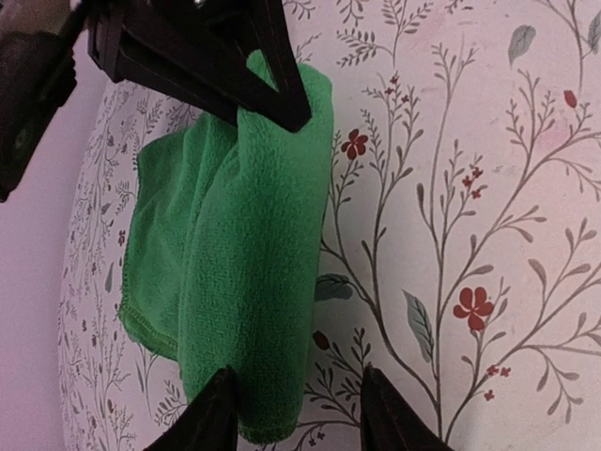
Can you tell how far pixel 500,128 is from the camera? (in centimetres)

~10.6 cm

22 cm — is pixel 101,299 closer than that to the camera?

no

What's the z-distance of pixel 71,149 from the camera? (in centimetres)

~42.6 cm

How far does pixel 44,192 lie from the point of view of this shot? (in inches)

~15.4 in

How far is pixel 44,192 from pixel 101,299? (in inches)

~10.1 in

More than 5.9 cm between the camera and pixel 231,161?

yes

